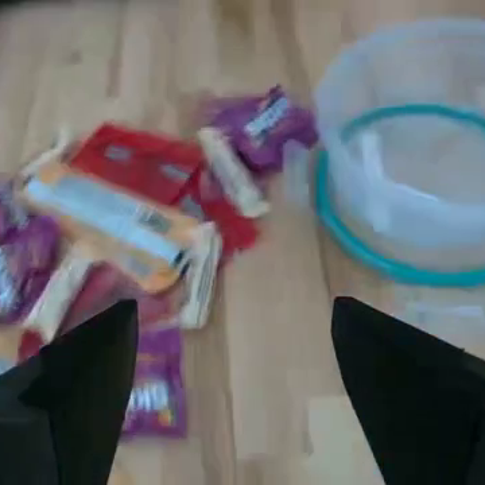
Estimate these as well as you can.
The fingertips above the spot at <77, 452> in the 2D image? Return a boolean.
True.
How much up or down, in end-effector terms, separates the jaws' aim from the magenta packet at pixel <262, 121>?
Target offset 0.024 m up.
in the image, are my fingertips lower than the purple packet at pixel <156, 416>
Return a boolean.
False.
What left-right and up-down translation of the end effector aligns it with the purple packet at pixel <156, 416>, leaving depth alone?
Just 0.036 m left and 0.132 m down.
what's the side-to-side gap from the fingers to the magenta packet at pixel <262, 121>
Close to 0.039 m right.
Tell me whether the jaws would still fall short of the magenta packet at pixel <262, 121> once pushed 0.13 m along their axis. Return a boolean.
true
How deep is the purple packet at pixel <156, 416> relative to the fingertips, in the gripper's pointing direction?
Roughly 0.111 m.
